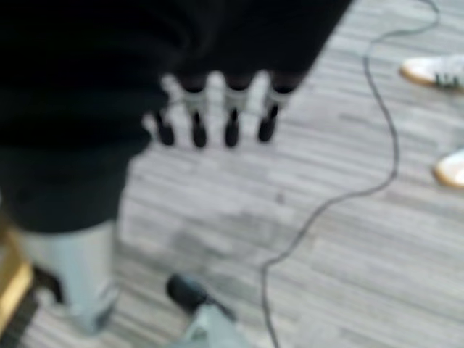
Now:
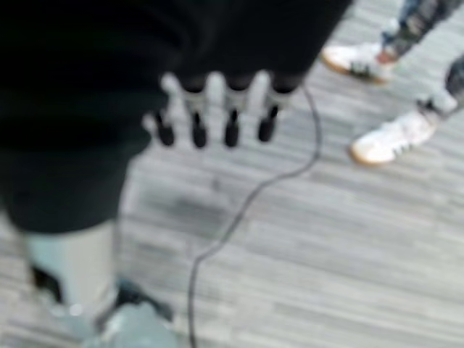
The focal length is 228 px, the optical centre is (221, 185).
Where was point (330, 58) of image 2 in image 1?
[411, 70]
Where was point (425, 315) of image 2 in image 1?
out of view
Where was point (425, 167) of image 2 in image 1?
out of view
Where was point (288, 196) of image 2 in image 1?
[358, 216]
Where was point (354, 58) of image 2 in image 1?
[440, 69]
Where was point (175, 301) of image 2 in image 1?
[237, 307]
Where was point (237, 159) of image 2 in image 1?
[303, 174]
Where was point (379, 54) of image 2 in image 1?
out of view
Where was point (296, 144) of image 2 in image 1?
[369, 161]
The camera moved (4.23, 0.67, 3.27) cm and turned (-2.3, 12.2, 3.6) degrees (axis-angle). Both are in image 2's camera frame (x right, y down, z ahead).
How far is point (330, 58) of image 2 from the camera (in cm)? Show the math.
Match in image 1: (411, 70)
Lens distortion: small
With the camera's turn undone = (411, 70) rotated by (2.3, -12.2, -3.6) degrees = (336, 65)
Parallax in y = 65 − 58 = 7 px, too small to triangulate
Depth by eye ≈ 85.3 cm
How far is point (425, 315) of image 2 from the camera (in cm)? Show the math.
Match in image 1: out of view, so can't triangulate
Depth by eye ≈ 54.4 cm
